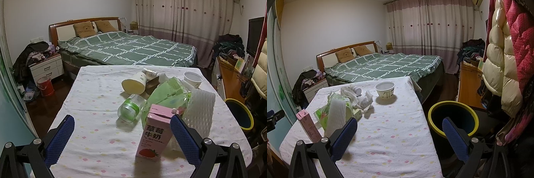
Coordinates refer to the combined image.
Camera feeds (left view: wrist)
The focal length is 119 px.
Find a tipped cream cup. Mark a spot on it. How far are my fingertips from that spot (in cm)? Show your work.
Where the fingertips would meet: pixel (120, 115), depth ≈ 13.1 cm
Tipped cream cup: pixel (134, 83), depth ≈ 39.4 cm
Ahead = object depth - fingertip depth = 39.4 - 13.1 = 26.3 cm
Right of the fingertips ≈ 4.7 cm
Down from the fingertips ≈ -3.8 cm
Straight-line distance = √(ahead² + right² + down²) = √(26.3² + 4.7² + (-3.8)²) = 27.0 cm
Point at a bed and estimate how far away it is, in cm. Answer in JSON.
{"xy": [128, 49], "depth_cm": 158.6}
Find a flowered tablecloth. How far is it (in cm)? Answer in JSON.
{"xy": [93, 103], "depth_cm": 38.1}
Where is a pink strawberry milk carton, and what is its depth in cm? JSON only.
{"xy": [154, 134], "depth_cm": 17.6}
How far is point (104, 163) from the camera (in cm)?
20.8
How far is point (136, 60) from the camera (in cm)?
119.1
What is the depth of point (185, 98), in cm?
21.8
